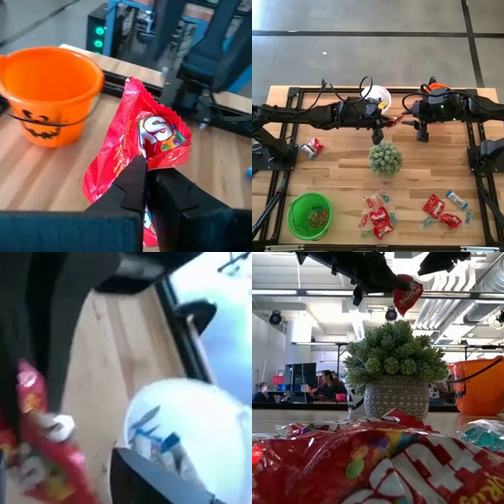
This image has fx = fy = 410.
1. Report the point-to-point distance between pixel (228, 331) and the round white plastic bucket seen at (231, 452).
[a] 1.938 m
[b] 3.195 m
[c] 5.267 m
[d] 1.176 m
[a]
2. distance from camera to pixel (94, 307)?
[a] 1.290 m
[b] 0.618 m
[b]
3. Determine the distance from pixel (237, 345) to pixel (94, 307).
[a] 1.746 m
[b] 0.843 m
[a]
4. depth check: pixel (228, 331) vs the round white plastic bucket seen at (231, 452), which is farther
[a] pixel (228, 331)
[b] the round white plastic bucket seen at (231, 452)
[a]
5. How far is pixel (104, 348) from pixel (88, 354)?
[a] 0.029 m
[b] 0.008 m
[c] 0.015 m
[d] 0.057 m
[a]
6. How much distance separates the camera from pixel (44, 453)?
[a] 0.068 m
[b] 0.141 m
[c] 0.047 m
[d] 0.098 m
[b]
